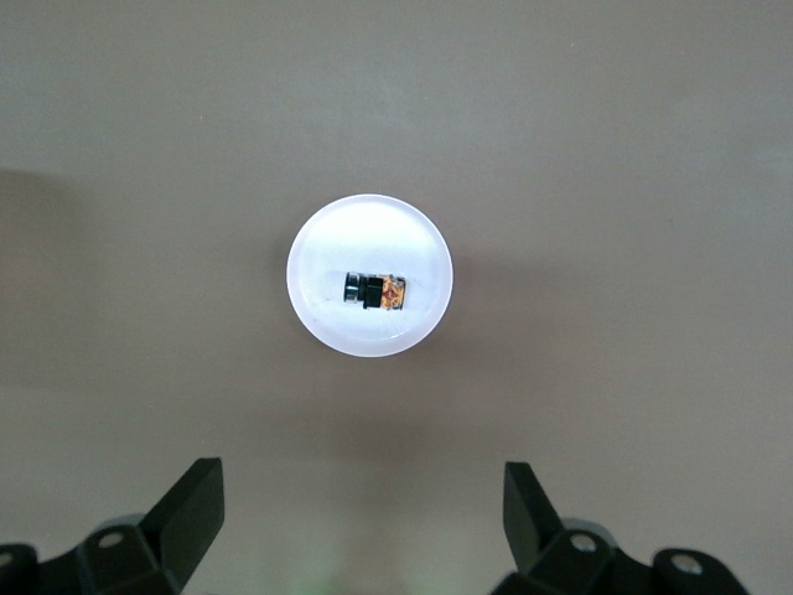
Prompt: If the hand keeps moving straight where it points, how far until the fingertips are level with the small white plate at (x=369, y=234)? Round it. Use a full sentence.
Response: Along where the gripper points, the separation between its tips and the small white plate at (x=369, y=234) is 39cm.

